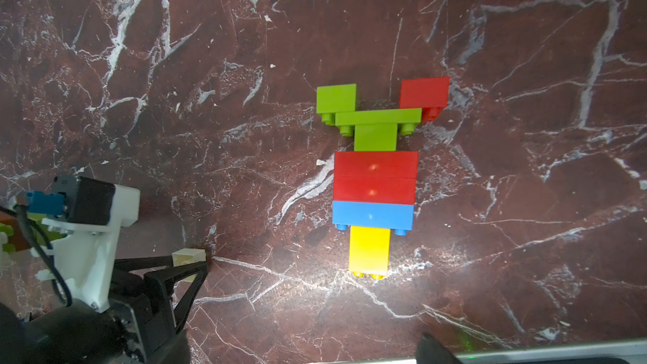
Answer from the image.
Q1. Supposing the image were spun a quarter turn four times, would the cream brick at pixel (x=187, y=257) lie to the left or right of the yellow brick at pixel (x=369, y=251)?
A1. Left.

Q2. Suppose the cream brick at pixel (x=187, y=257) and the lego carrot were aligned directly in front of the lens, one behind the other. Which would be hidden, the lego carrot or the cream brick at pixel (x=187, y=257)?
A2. The cream brick.

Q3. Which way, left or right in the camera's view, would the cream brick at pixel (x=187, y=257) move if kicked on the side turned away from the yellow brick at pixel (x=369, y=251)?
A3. Right.

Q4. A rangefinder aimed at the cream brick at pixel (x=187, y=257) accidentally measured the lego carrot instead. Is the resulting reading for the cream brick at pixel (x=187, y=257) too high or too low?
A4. Too low.

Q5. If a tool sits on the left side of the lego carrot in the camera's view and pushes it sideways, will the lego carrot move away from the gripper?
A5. Yes.

